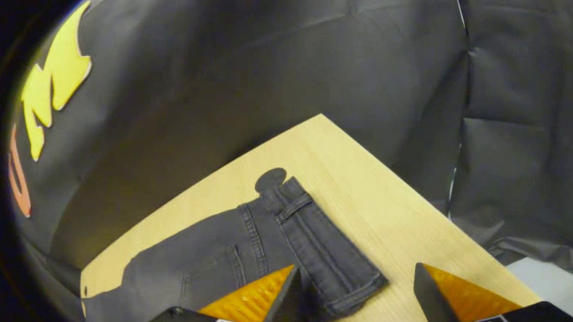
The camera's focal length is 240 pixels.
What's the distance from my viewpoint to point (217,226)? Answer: It's about 29.6 cm away.
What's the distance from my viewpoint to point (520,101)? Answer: It's about 31.2 cm away.
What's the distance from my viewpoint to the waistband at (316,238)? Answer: It's about 20.2 cm away.
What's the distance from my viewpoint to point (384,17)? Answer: It's about 36.6 cm away.
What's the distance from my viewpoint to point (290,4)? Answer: It's about 35.1 cm away.
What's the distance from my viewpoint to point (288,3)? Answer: It's about 34.9 cm away.
